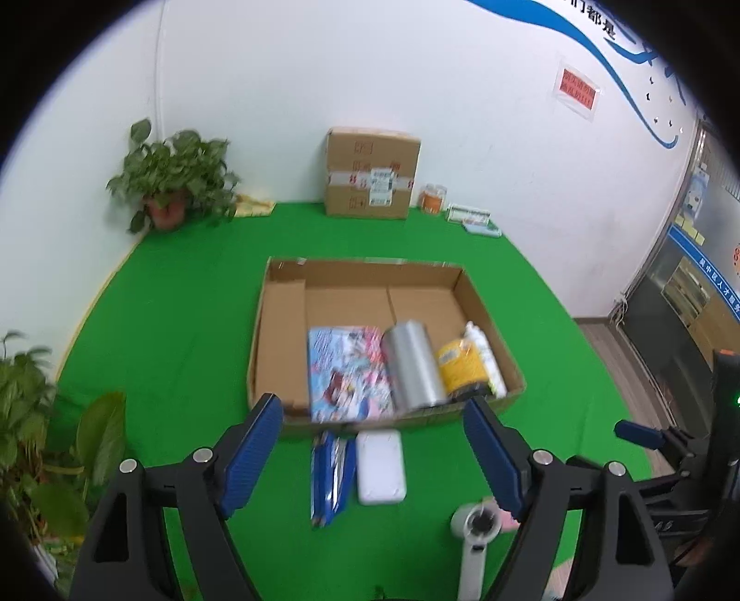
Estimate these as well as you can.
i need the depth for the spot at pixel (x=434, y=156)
34.8 in
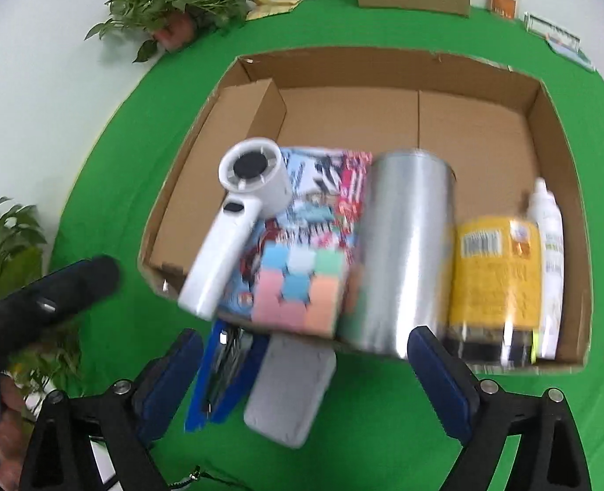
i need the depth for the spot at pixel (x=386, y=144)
11.8 in
